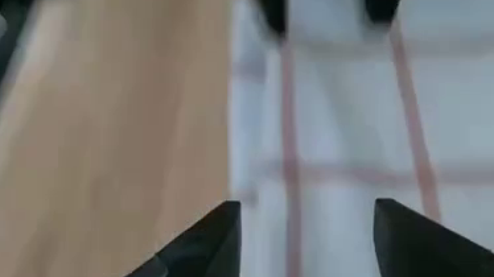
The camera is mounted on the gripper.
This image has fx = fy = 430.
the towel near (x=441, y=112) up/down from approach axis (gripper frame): 3 mm up
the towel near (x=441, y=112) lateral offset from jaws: 70 mm to the right
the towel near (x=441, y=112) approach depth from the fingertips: 98 mm
